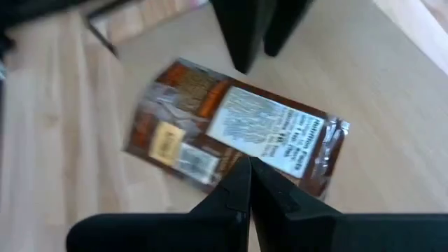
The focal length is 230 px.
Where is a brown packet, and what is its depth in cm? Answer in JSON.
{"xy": [211, 120], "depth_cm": 31.0}
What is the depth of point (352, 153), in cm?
27.6
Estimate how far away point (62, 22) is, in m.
0.400
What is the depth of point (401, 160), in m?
0.268
